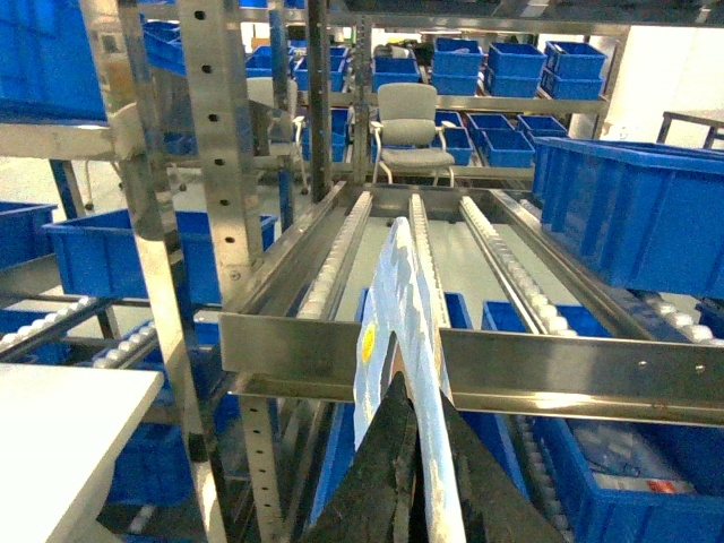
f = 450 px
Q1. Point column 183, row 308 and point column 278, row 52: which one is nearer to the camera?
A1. The nearer one is point column 183, row 308.

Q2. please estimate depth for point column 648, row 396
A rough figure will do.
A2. Roughly 504 mm.

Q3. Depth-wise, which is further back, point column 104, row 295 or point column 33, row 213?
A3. Point column 33, row 213 is farther.

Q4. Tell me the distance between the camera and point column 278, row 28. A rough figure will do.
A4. Roughly 1092 mm.

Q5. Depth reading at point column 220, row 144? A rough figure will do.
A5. 500 mm or so.

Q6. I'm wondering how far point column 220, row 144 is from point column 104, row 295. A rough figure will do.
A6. Straight line: 810 mm.

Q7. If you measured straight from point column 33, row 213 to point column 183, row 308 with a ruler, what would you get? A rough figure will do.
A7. Somewhere around 1108 mm.

